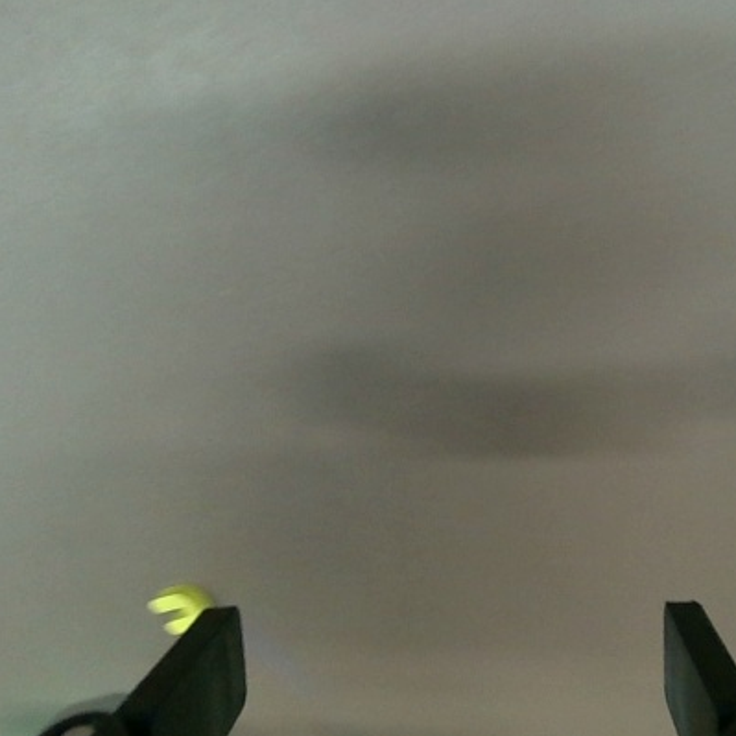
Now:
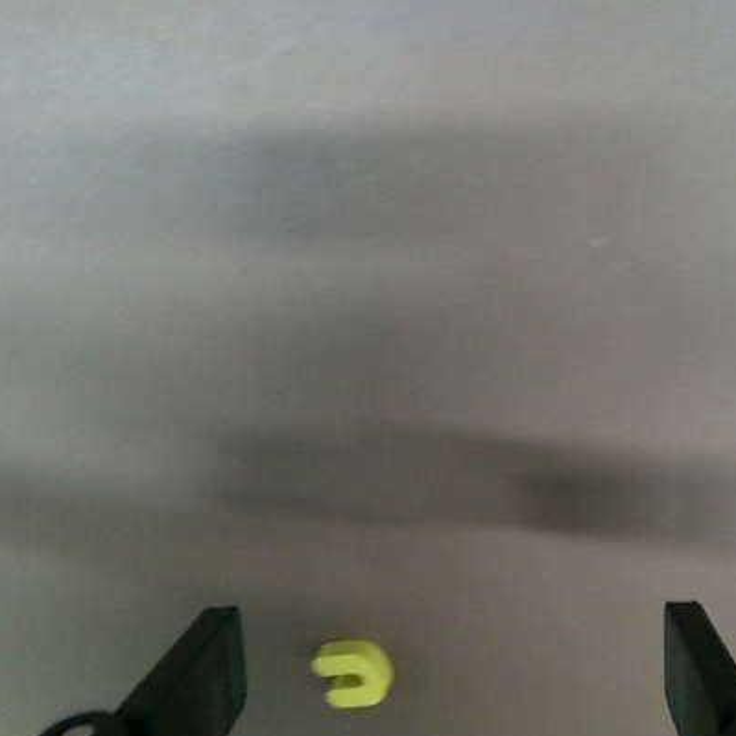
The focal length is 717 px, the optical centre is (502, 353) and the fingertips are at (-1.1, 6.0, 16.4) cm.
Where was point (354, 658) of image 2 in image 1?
[177, 596]
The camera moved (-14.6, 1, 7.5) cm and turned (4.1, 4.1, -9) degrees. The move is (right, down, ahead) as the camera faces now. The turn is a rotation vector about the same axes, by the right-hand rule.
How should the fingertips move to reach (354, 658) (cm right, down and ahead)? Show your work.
In image 1: (177, 596)
Lens distortion: small
With the camera's turn undone = (177, 596) rotated by (-4.1, -4.1, 9) degrees = (63, 603)
Shift in x = 63 - 354 = -291 px
Pixels from centre = 63 - 502 = -439 px
Depth = (focal length · move right - pixels from centre · move ahead) / shift = (717 · (-14.6) - (-439) · 7.5) / (-291) = (-10468.2 - (-3292.5)) / (-291) = -7175.7 / (-291) = 24.7 cm
Right of the camera = (x - centre x) · depth / focal length = (354 - 502) · 24.7 / 717 = -5.1 cm
Down from the camera = (y - centre y) · depth / focal length = (658 - 353) · 24.7 / 717 = 10.5 cm
Offset = (right, down, depth) - fingertips = (-5.1, 10.5, 24.7) - (-1.1, 6.0, 16.4) = (-4.0, 4.5, 8.3) cm
Would the fingertips close on that exact spot? no
